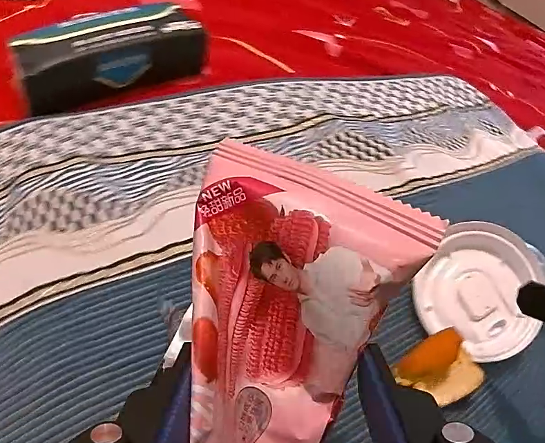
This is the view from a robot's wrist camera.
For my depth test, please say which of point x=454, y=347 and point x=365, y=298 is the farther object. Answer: point x=454, y=347
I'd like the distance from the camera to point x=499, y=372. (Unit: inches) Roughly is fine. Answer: roughly 9 inches
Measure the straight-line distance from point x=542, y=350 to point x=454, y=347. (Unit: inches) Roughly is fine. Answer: roughly 5 inches
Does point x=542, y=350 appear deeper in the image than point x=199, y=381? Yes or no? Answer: yes
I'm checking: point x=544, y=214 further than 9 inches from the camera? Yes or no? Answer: yes
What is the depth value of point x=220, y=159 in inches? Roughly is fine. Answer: roughly 4 inches
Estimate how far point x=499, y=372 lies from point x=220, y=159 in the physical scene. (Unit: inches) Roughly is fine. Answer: roughly 9 inches
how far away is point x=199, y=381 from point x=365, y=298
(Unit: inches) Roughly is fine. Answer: roughly 2 inches
